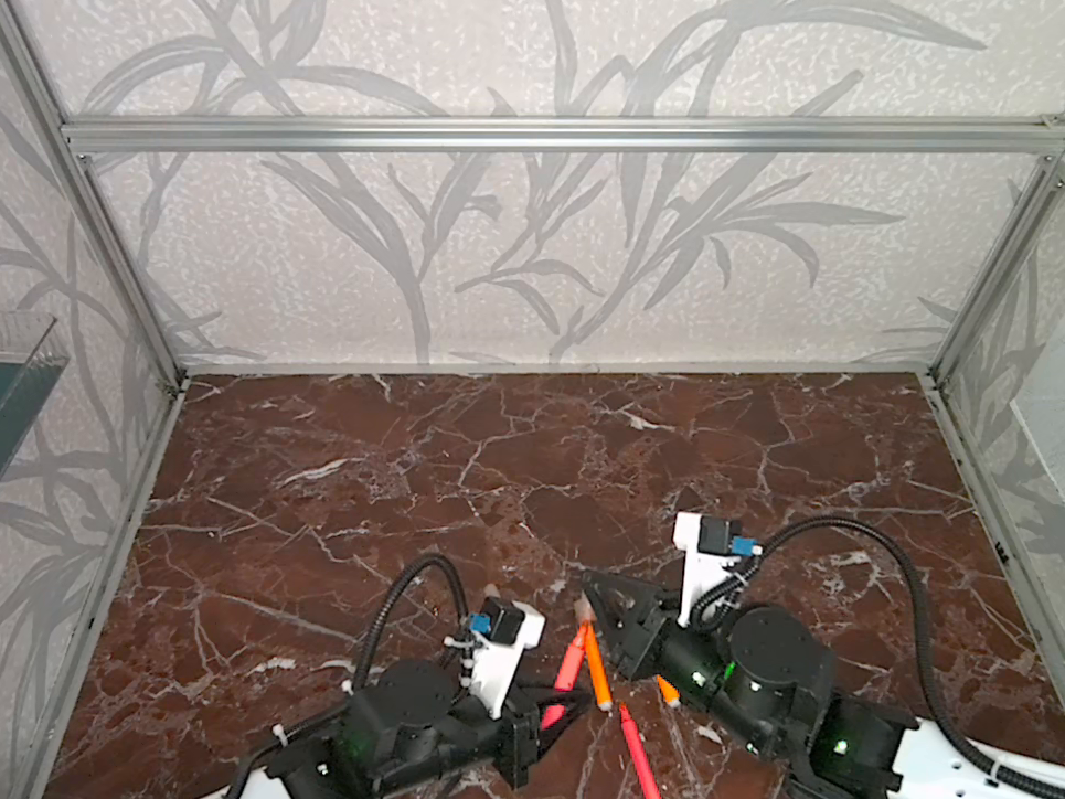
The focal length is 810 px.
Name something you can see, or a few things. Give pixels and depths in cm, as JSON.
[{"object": "yellow-orange highlighter pen", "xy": [602, 689], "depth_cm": 90.7}, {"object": "aluminium cage frame", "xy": [164, 355], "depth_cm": 122.6}]
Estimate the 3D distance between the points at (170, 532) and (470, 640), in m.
0.57
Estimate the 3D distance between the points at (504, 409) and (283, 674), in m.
0.48
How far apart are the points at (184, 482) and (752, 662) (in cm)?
83.8
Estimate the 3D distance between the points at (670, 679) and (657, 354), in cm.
70.9
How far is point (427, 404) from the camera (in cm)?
120.8
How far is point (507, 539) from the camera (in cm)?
105.0
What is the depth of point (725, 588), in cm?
63.9
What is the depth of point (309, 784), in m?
0.60
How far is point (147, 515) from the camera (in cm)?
107.9
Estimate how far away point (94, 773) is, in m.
0.86
